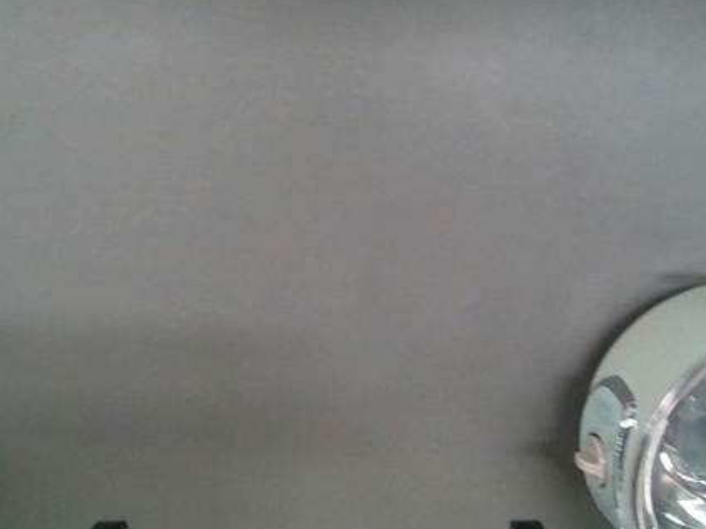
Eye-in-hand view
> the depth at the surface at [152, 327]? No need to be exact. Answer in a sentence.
The surface at [152, 327] lies at roughly 58 cm from the camera.
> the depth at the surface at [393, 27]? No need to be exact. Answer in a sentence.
The surface at [393, 27] lies at roughly 53 cm from the camera.
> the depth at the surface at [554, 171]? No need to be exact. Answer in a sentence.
The surface at [554, 171] lies at roughly 54 cm from the camera.
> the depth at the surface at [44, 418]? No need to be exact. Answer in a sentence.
The surface at [44, 418] lies at roughly 60 cm from the camera.
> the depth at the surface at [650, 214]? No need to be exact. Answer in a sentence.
The surface at [650, 214] lies at roughly 54 cm from the camera.
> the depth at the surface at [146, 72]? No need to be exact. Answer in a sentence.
The surface at [146, 72] lies at roughly 54 cm from the camera.
